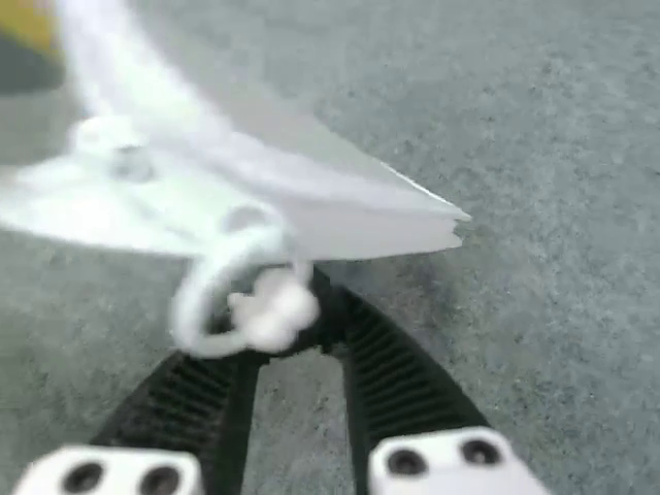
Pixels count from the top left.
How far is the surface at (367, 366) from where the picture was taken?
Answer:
4.0in.
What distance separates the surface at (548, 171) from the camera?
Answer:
11.4in.
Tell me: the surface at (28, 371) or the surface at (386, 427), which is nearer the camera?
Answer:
The surface at (386, 427).
